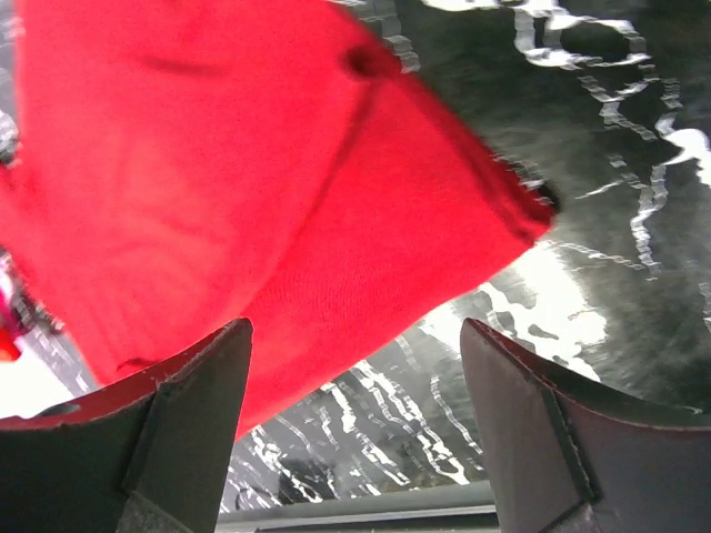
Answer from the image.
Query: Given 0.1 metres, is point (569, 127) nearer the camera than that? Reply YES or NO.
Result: NO
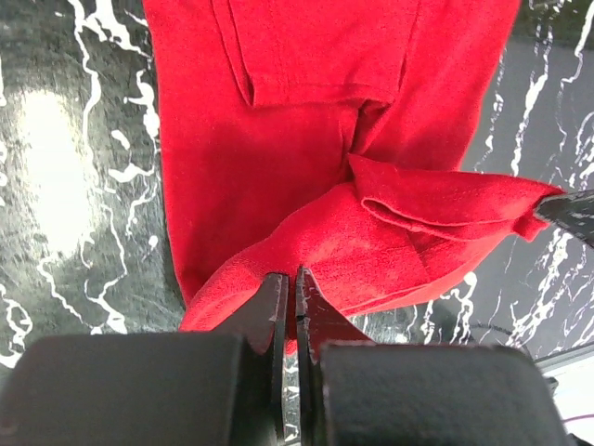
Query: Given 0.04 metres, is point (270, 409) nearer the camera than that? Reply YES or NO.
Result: NO
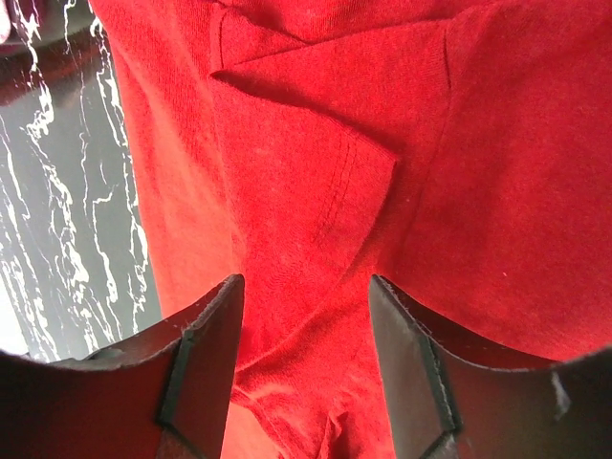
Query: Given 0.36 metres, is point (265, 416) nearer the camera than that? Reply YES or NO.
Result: YES
